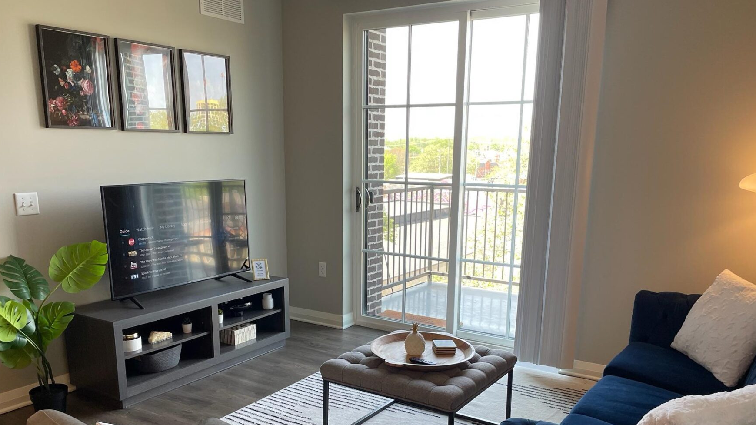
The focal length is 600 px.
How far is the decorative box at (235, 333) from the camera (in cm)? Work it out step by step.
Edges: (219, 339), (256, 332)
Actual span ≈ 25.3 cm
Apparent span = √((256 − 219)² + (339 − 332)²) = 38 px
Depth = focal length × actual span ÷ apparent span = 600 × 25.3 ÷ 38 = 399.5 cm
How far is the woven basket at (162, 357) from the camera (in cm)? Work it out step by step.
Edges: (137, 368), (181, 354)
Actual span ≈ 26.6 cm
Apparent span = √((181 − 137)² + (368 − 354)²) = 46 px
Depth = focal length × actual span ÷ apparent span = 600 × 26.6 ÷ 46 = 347.0 cm
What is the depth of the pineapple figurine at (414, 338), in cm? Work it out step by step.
Edges: (415, 322), (414, 357)
Actual span ≈ 16.5 cm
Apparent span = √((415 − 414)² + (357 − 322)²) = 35 px
Depth = focal length × actual span ÷ apparent span = 600 × 16.5 ÷ 35 = 282.9 cm
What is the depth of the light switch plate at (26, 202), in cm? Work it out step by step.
Edges: (14, 204), (39, 204)
Actual span ≈ 13.2 cm
Apparent span = 39 − 14 = 25 px
Depth = focal length × actual span ÷ apparent span = 600 × 13.2 ÷ 25 = 316.8 cm
